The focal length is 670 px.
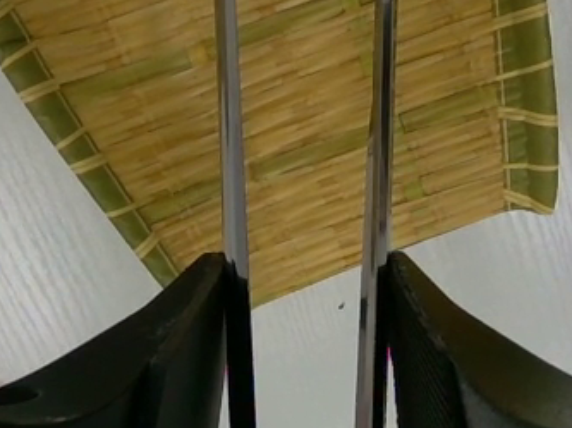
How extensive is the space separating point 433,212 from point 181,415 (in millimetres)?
150

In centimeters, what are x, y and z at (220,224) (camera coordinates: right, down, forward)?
(-2.2, 0.3, 22.5)

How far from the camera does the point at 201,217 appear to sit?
22.4cm

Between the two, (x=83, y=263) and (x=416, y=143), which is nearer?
(x=416, y=143)

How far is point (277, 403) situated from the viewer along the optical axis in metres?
0.274

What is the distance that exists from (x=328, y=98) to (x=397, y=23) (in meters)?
0.033

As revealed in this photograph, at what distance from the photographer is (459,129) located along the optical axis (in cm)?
21.8

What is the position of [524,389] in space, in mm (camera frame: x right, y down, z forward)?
(27, 20, 76)

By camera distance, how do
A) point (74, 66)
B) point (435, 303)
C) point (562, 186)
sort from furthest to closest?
point (562, 186)
point (74, 66)
point (435, 303)

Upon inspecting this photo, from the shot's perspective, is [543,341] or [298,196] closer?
[298,196]

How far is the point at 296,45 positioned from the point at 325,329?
111 millimetres

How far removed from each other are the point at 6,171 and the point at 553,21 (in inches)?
7.99

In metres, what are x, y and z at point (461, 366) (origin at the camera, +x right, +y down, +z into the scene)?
(0.022, 0.019, 0.084)

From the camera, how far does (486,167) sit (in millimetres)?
219

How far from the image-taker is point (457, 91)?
0.215m

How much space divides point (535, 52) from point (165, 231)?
0.130 meters

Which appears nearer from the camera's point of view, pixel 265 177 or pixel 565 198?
pixel 265 177

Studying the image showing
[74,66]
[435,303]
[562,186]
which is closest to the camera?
[435,303]

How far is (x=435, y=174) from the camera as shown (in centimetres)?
22.2

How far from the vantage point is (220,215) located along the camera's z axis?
0.739ft

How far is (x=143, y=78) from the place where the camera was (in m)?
0.218

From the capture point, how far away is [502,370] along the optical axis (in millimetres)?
83

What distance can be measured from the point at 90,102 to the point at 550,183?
15.0 centimetres
